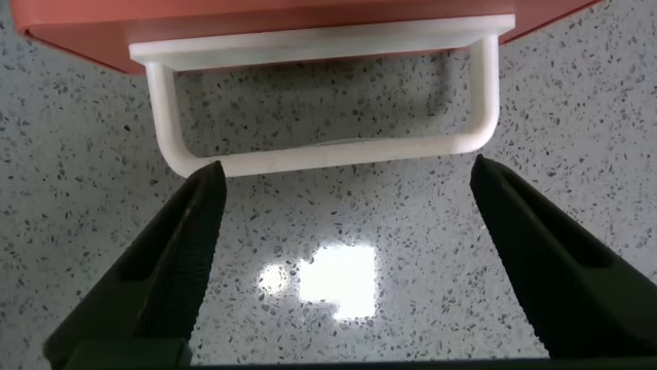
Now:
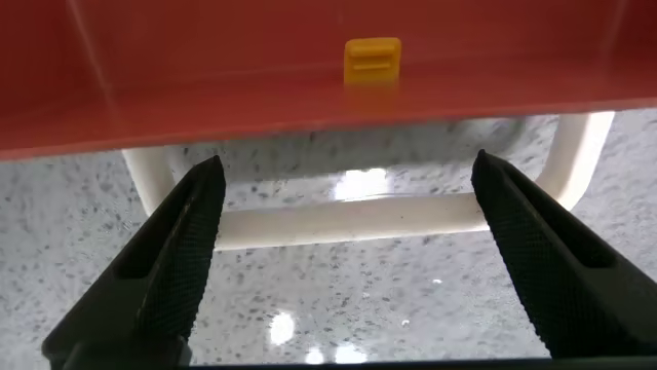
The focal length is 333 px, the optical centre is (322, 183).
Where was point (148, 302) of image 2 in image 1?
on the gripper
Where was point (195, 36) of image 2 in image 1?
[246, 268]
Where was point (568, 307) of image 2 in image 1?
on the gripper
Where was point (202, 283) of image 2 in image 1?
on the gripper
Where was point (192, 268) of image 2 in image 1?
on the gripper
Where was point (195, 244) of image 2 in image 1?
on the gripper
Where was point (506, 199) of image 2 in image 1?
on the gripper
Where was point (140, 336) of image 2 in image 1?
on the gripper
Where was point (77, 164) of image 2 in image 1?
hidden
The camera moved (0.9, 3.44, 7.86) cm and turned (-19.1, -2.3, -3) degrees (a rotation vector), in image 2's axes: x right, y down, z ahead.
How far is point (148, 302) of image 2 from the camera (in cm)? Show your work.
Match in image 1: it moves with the camera, so can't triangulate
Depth ≈ 6.5 cm
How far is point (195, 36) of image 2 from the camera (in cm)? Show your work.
Match in image 1: (246, 268)
Lens distortion: small
Without the rotation = (246, 268) rotated by (19.1, 2.3, 3) degrees = (260, 151)
Shift in y = 151 - 36 = 115 px
Pixels from centre = 151 - 183 = -32 px
Depth = (focal length · move down - pixels from centre · move ahead) / shift = (333 · 3.44 - (-32) · 7.86) / 115 = (1145.52 - (-251.52)) / 115 = 1397.04 / 115 = 12.1 cm
